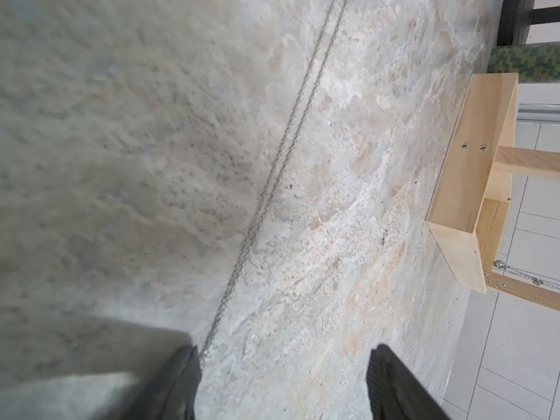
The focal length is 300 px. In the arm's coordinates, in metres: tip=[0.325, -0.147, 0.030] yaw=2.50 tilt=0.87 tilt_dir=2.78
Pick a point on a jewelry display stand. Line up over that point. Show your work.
Jewelry display stand: at (469, 180)
Spot straight below the gripper: (235, 321)
Error right in the image ≈ 0.245 m
Error up in the image ≈ 0.006 m
Image right, in the arm's axes = (cos(yaw), sin(yaw)) = (cos(2.50), sin(2.50)) = (-0.801, 0.598)
Image up, in the arm's axes = (-sin(yaw), cos(yaw)) = (-0.598, -0.801)
Move = error right * image right + error up * image up = 0.245 * (-0.801, 0.598) + 0.006 * (-0.598, -0.801) = (-0.200, 0.142) m
New position = tip + move = (0.325, -0.147) + (-0.200, 0.142) = (0.125, -0.005) m
Distance to move = sqrt((-0.200)^2 + 0.142^2) = 0.245 m
Lined up to begin with (within 0.02 m)? 0.245 >= 0.02, so no
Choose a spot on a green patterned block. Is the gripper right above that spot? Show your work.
Green patterned block: at (530, 62)
Spot straight below the gripper: (235, 321)
Error right in the image ≈ 0.378 m
Error up in the image ≈ 0.107 m
Image right, in the arm's axes = (cos(yaw), sin(yaw)) = (cos(2.50), sin(2.50)) = (-0.801, 0.598)
Image up, in the arm's axes = (-sin(yaw), cos(yaw)) = (-0.598, -0.801)
Move = error right * image right + error up * image up = 0.378 * (-0.801, 0.598) + 0.107 * (-0.598, -0.801) = (-0.367, 0.140) m
New position = tip + move = (0.325, -0.147) + (-0.367, 0.140) = (-0.042, -0.007) m
Distance to move = sqrt((-0.367)^2 + 0.140^2) = 0.393 m
Lined up (within 0.02 m)? 0.393 >= 0.02, so no
